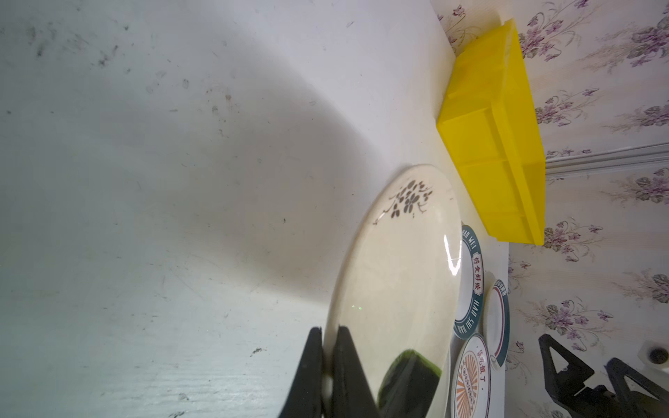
Q: how far away is the spot at (329, 156) from the camera in this shot
a) 413 mm
b) 715 mm
c) 239 mm
A: c
Q: Compute the norm of the vector from the spot at (275, 272) to the spot at (418, 326).
a) 112 mm
b) 366 mm
c) 203 mm
A: a
Q: So how far is the spot at (180, 321) from the spot at (329, 156)?
a) 260 mm
b) 174 mm
A: b
